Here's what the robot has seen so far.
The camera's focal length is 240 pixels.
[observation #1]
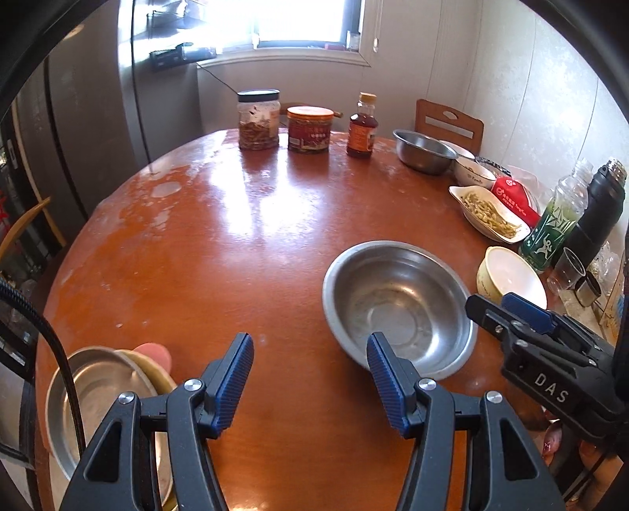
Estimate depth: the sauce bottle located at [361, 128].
43.5 cm

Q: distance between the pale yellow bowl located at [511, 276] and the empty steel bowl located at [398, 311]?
19.1 cm

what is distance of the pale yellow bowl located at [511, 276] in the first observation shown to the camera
24.9 cm

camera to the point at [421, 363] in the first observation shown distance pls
19.0 cm

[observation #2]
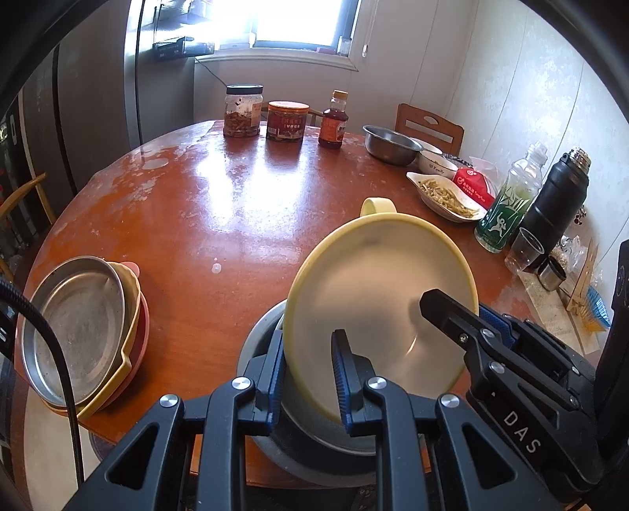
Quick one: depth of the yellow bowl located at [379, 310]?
14.4 cm

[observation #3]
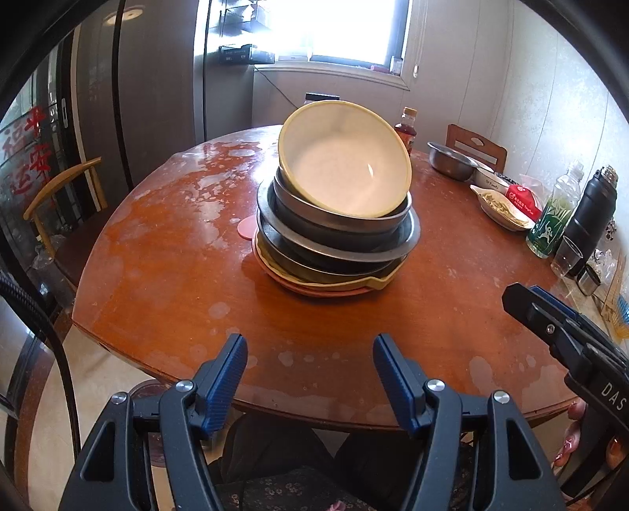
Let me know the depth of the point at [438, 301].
22.7 cm

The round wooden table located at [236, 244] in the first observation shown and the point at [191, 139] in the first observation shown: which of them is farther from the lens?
the point at [191, 139] in the first observation shown

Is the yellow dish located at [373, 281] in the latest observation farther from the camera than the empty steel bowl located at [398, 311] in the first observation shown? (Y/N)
N

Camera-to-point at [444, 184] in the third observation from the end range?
46.1 cm

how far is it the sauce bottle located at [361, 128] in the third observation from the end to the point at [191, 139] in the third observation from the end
101.6 cm

